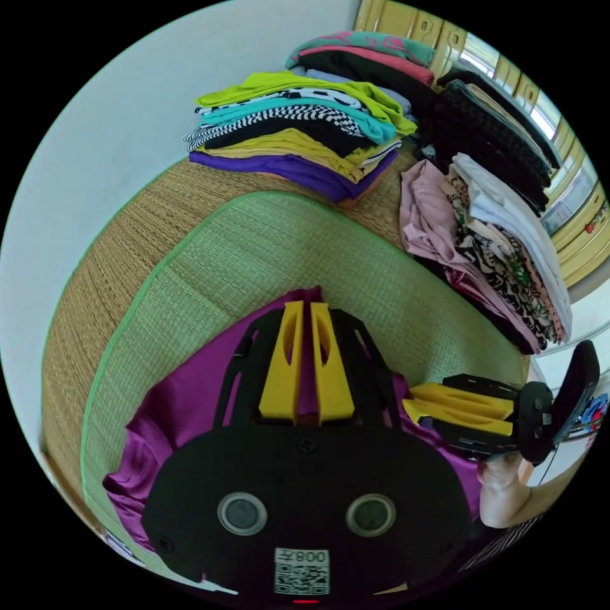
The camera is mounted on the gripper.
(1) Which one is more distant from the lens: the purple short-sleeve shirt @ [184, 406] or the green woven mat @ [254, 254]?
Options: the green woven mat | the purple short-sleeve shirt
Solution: the green woven mat
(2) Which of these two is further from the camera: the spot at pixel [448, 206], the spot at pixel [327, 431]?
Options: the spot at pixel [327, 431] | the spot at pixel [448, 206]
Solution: the spot at pixel [448, 206]
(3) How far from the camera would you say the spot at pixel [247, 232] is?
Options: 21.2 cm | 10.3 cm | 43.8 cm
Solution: 21.2 cm
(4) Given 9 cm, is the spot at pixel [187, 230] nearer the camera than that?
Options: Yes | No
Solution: No
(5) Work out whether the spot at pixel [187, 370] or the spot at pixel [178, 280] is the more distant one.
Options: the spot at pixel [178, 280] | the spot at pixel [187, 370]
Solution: the spot at pixel [178, 280]
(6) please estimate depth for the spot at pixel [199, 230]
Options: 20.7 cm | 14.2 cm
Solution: 20.7 cm
